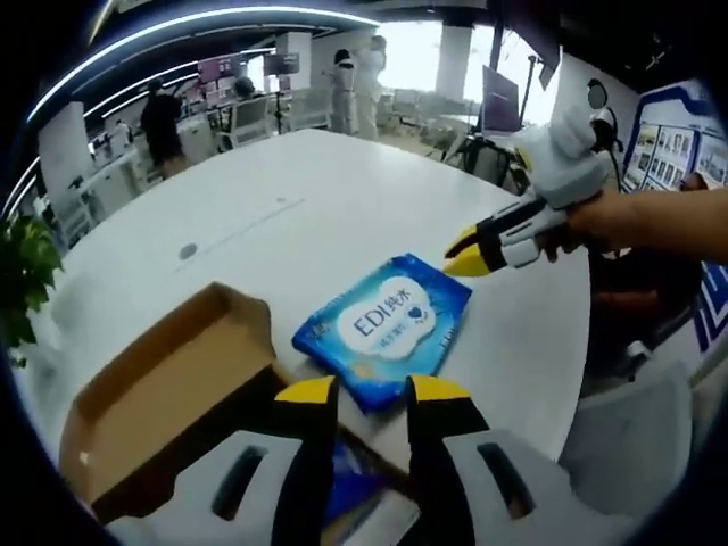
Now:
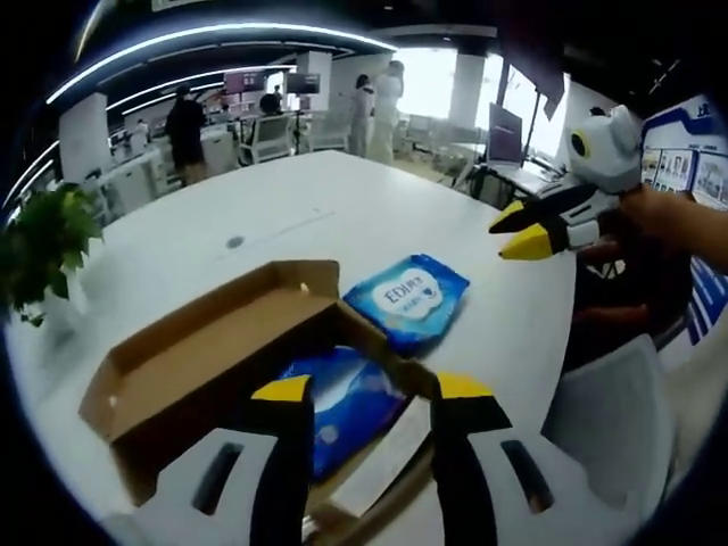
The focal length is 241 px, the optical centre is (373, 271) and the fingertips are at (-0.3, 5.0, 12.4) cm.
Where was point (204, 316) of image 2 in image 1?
[152, 356]
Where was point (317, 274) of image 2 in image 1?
[250, 314]
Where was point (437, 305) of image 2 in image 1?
[428, 332]
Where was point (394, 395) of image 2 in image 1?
[363, 474]
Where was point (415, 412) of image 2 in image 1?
[392, 507]
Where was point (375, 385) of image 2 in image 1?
[341, 466]
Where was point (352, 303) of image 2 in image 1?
[306, 343]
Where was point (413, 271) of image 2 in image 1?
[396, 280]
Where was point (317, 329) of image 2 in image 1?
[254, 397]
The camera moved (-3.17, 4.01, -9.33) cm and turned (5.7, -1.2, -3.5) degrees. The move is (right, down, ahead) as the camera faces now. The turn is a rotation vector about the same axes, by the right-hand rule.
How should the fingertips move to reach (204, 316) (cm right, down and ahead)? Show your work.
Same point in image 1: (152, 356)
Lens distortion: too large to triangulate
Depth by eye ~ 26.0 cm
Right of the camera ~ -22.6 cm
Down from the camera ~ 6.1 cm
Offset = (right, down, depth) - fingertips = (-22.6, 6.1, 26.0) - (-0.3, 5.0, 12.4) = (-22.3, 1.1, 13.6) cm
Between the fingers? no
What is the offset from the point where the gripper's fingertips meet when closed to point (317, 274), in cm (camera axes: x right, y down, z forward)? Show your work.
Same point in image 1: (250, 314)
Lens distortion: too large to triangulate
Depth by eye ~ 25.6 cm
Right of the camera = (x - centre x) * depth / focal length = (317 - 373) * 25.6 / 241 = -5.9 cm
Down from the camera = (y - centre y) * depth / focal length = (274 - 271) * 25.6 / 241 = 0.3 cm
Offset = (right, down, depth) - fingertips = (-5.9, 0.3, 25.6) - (-0.3, 5.0, 12.4) = (-5.6, -4.7, 13.2) cm
Between the fingers? no
